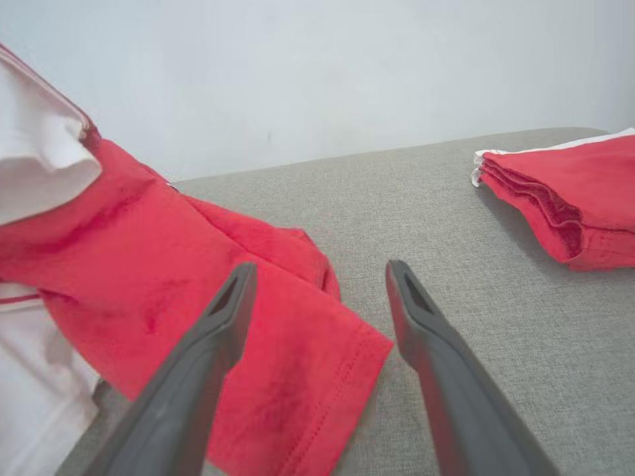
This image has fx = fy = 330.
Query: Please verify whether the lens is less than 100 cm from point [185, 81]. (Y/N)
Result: Y
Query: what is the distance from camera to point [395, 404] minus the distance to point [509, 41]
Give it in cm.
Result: -33.5
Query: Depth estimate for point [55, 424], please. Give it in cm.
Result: 16.5
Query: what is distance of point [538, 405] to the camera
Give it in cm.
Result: 13.5
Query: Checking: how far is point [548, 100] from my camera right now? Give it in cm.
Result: 52.0
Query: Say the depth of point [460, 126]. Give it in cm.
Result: 55.1
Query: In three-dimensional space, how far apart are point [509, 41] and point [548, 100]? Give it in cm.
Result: 11.8
